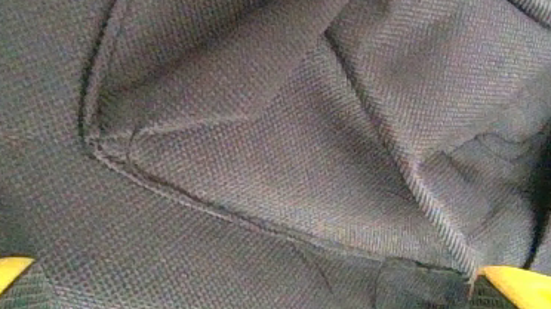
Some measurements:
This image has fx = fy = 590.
### Are my finger tips less than 3 centimetres off from the fabric near x=273, y=27?
Nope.

